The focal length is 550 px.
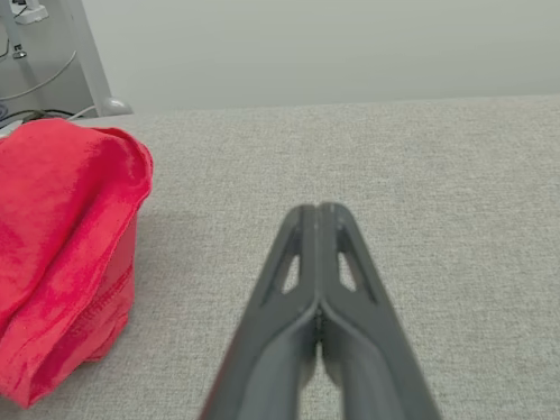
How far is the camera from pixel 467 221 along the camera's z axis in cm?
31.4

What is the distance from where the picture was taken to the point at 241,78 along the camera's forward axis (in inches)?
28.11

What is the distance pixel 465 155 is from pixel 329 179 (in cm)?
9.5

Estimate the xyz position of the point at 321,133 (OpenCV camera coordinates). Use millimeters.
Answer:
(32, -59, 414)

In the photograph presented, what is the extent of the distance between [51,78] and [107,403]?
4.531ft

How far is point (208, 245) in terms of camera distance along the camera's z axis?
1.063 feet

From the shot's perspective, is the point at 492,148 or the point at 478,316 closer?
the point at 478,316

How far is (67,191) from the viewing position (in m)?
0.265

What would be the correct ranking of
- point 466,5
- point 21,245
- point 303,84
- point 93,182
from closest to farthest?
point 21,245, point 93,182, point 466,5, point 303,84

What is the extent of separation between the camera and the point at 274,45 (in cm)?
67.9

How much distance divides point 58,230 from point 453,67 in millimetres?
558

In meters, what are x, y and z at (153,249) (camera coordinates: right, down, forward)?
(-0.075, 0.023, 0.327)

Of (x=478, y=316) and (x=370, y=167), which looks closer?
(x=478, y=316)

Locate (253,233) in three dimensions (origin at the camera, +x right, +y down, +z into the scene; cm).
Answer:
(-1.6, 1.3, 32.7)

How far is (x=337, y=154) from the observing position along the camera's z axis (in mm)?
384

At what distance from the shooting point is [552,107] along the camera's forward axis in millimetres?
424

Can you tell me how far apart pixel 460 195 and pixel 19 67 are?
1.524 meters

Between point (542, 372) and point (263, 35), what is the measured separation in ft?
1.764

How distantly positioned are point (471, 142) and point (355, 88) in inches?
13.50

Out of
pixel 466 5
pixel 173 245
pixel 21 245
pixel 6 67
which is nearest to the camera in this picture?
pixel 21 245

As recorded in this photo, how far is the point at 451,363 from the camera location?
0.813ft

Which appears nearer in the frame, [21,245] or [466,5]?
[21,245]

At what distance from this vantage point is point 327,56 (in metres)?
0.682
